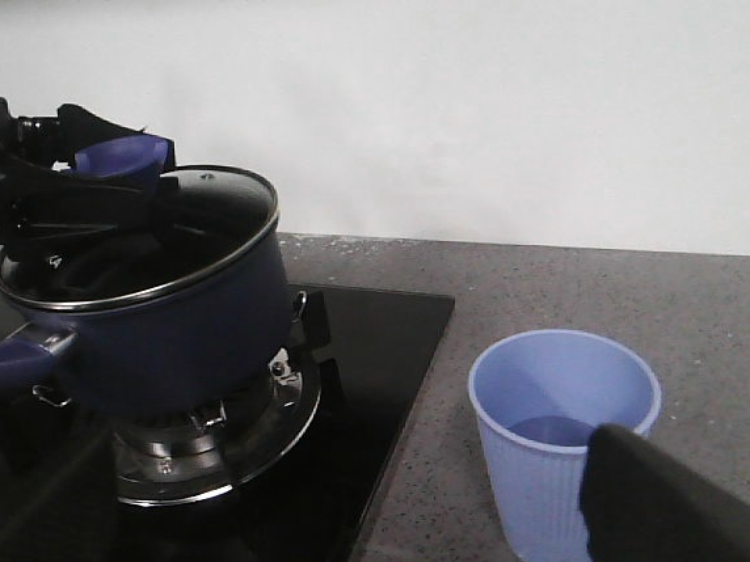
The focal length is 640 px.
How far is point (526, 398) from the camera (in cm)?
33.1
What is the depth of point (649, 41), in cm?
47.5
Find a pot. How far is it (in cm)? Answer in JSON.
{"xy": [168, 339], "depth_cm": 31.8}
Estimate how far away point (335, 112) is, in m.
0.589
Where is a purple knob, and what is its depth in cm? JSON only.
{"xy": [122, 157], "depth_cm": 35.3}
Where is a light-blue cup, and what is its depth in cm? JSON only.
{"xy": [550, 457], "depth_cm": 26.1}
